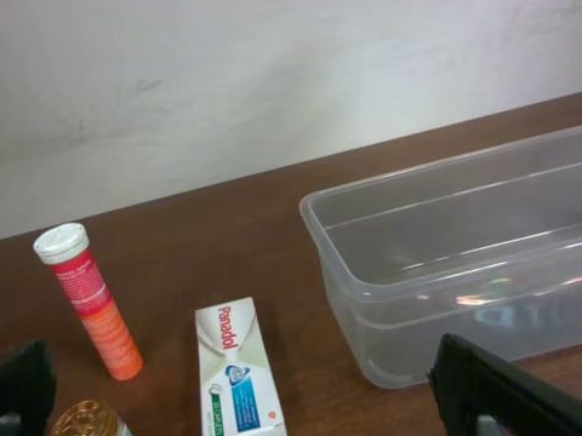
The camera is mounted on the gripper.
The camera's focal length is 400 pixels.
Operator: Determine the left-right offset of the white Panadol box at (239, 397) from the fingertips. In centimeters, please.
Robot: left by 0.4 cm
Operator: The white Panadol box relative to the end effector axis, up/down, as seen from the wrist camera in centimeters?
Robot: down by 14.5 cm
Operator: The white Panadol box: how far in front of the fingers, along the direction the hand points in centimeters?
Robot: about 10.7 cm
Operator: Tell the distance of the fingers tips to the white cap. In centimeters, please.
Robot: about 19.9 cm
